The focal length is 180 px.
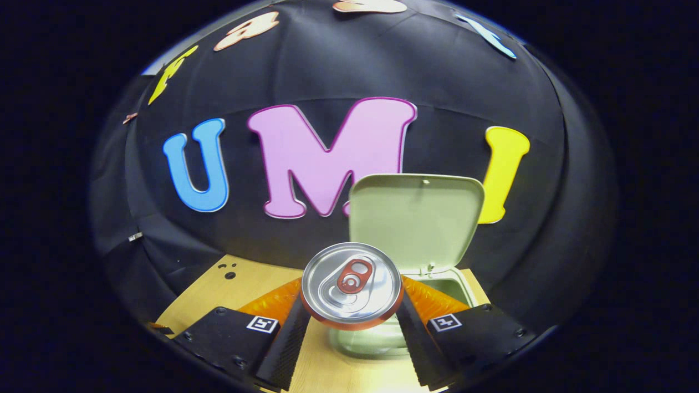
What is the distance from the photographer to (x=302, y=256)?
52.9 centimetres

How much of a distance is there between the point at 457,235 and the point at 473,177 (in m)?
0.195

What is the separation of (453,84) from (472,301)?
43.3cm

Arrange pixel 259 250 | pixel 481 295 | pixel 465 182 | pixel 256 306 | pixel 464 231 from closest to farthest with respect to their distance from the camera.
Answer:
pixel 256 306, pixel 465 182, pixel 464 231, pixel 481 295, pixel 259 250

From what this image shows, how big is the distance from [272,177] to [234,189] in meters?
0.135

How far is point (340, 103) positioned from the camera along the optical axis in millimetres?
290

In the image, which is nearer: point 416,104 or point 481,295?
point 416,104

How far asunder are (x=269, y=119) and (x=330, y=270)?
35.0cm

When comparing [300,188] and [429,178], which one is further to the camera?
[300,188]

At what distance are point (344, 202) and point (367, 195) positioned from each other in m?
0.179

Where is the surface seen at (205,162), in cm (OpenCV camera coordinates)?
(-38.2, -10.6, 35.1)

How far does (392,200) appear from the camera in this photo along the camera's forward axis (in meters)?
0.212

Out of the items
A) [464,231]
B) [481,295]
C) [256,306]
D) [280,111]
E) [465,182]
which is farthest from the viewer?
[481,295]

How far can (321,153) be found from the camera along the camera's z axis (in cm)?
33.8

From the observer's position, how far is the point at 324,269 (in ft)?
0.273

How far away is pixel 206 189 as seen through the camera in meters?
0.392

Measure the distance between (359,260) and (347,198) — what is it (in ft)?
0.991

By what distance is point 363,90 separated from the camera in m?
0.275

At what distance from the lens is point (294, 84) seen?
27.4 cm

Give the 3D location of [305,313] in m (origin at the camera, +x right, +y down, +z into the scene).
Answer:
(-0.028, 0.085, 0.089)

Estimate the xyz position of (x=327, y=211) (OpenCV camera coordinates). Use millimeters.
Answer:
(-49, 39, 404)

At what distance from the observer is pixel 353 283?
7.6 centimetres
